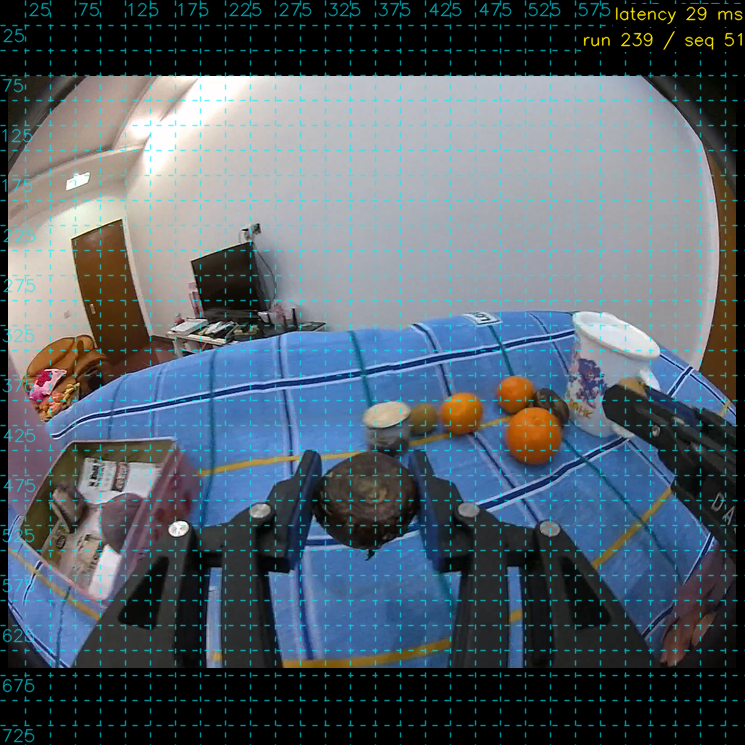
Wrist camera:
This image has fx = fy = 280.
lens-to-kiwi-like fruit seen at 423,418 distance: 23.4 cm
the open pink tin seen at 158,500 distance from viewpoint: 14.3 cm
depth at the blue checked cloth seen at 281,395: 26.0 cm
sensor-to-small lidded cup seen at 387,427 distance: 20.2 cm
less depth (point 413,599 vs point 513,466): Point 413,599
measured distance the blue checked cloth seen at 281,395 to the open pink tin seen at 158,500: 15.1 cm
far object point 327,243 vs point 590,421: Point 327,243
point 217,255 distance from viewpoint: 152.9 cm
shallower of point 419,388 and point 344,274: Point 419,388
